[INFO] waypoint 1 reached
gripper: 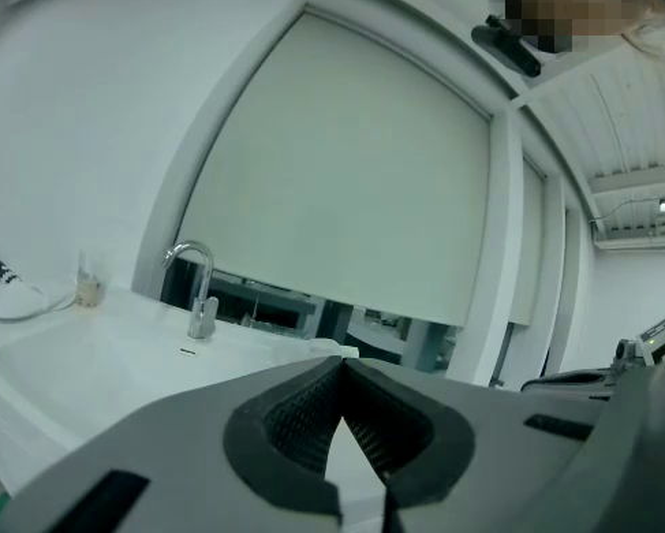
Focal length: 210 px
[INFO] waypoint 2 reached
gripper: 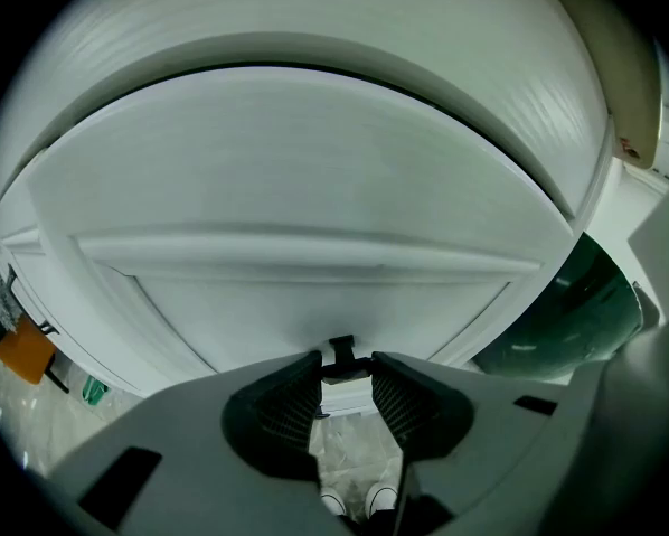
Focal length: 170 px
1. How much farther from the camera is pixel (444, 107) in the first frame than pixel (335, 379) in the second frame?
0.946 m
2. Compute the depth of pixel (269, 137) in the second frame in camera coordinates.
0.035 m
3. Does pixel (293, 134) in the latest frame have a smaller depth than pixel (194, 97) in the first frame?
yes
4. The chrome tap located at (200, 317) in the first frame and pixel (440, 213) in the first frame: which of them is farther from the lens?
pixel (440, 213) in the first frame
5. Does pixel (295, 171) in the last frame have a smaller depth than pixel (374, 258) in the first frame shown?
yes
